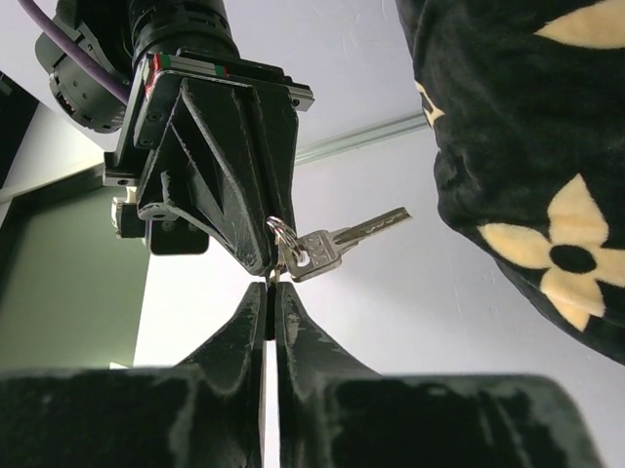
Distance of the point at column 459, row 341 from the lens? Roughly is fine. Approx. 27 in.
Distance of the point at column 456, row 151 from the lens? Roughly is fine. Approx. 18 in.
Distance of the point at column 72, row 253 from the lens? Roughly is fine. Approx. 57 in.
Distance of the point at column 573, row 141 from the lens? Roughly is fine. Approx. 14 in.
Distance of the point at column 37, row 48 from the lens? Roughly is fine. Approx. 10 in.
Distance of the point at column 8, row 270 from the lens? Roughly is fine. Approx. 60 in.
